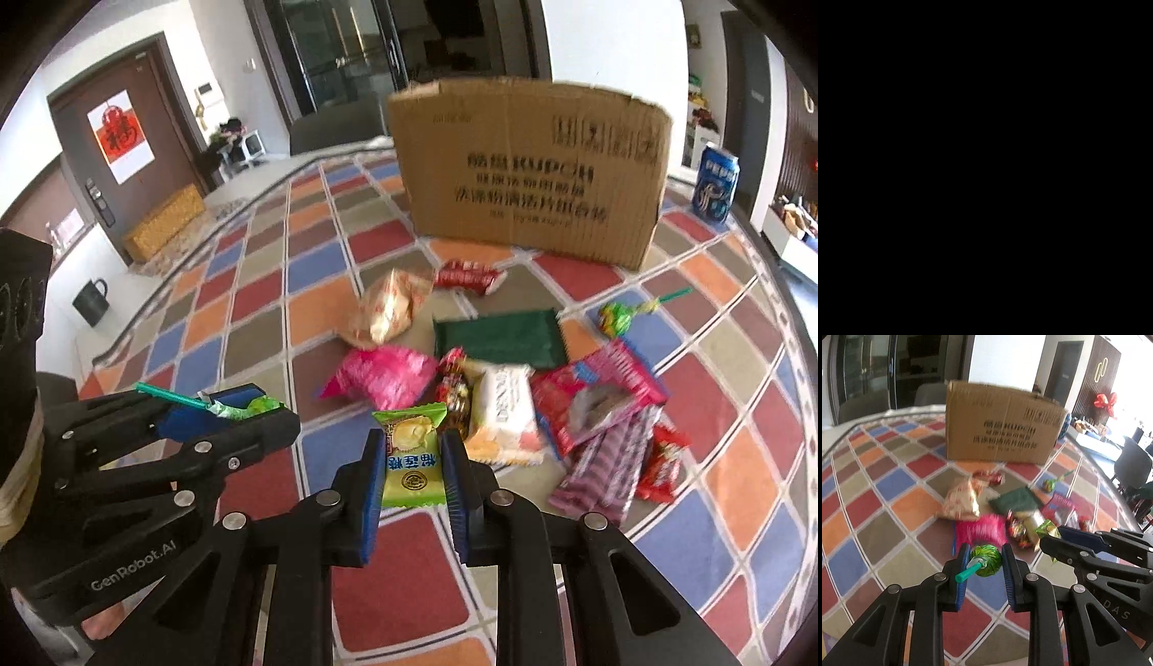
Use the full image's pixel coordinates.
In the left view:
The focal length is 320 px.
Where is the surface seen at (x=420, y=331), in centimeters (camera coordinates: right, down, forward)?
(0.5, -1.6, 23.5)

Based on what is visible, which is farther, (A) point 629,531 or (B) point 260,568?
(A) point 629,531

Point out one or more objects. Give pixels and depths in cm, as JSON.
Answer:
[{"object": "yellow-green candy", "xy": [412, 458], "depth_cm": 11.2}]

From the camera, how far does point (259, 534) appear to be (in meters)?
0.07

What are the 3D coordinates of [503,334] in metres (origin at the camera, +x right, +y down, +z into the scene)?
(0.060, -0.012, 0.204)

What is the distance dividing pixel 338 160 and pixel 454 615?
783 millimetres

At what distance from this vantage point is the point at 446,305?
24.6cm

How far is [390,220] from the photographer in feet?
1.16

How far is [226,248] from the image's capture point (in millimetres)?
439

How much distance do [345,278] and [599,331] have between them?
0.23 m

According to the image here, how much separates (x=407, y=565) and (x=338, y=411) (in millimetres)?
110

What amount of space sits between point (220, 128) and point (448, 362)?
245.7cm

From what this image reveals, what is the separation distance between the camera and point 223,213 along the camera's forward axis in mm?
600

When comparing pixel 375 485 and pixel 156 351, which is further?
pixel 156 351

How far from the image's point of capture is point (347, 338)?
212mm

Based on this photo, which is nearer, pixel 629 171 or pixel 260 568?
pixel 260 568

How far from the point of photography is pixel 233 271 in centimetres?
37.3

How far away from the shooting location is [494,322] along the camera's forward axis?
0.700ft
